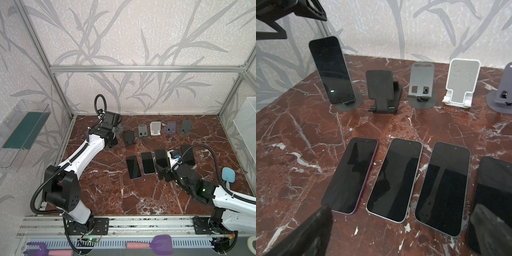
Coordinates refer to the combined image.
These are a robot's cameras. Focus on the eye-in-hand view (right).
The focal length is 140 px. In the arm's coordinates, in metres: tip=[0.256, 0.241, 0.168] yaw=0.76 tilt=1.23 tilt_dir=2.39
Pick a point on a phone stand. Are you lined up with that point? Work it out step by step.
Phone stand: at (344, 107)
Where the gripper would land if lowered straight down: (417, 245)
Gap right in the picture ≈ -0.190 m
Gap up in the picture ≈ 0.317 m
Picture right, in the arm's axes = (cos(yaw), sin(yaw)) = (cos(0.76), sin(0.76)) = (0.725, 0.689)
Picture up, in the arm's axes = (-sin(yaw), cos(yaw)) = (-0.689, 0.725)
Move = gap right × picture right + gap up × picture up = -0.190 × (0.725, 0.689) + 0.317 × (-0.689, 0.725) = (-0.356, 0.099) m
New position = tip + move = (0.256, 0.241) + (-0.356, 0.099) = (-0.100, 0.340) m
Distance to move = √((-0.356)² + 0.099²) = 0.370 m
Lined up (within 0.02 m)? 0.370 ≥ 0.02, so no
